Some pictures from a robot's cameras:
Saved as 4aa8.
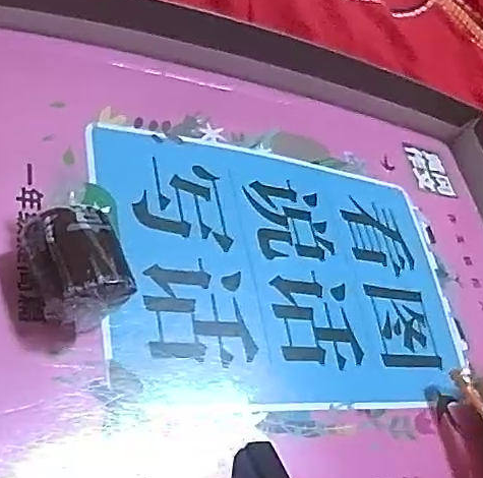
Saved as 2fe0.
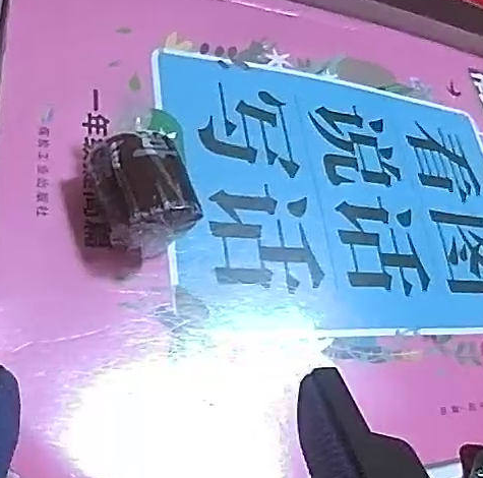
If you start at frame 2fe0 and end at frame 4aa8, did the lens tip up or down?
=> up
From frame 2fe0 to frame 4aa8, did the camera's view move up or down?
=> up
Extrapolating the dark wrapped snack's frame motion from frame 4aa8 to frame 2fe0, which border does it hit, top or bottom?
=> top
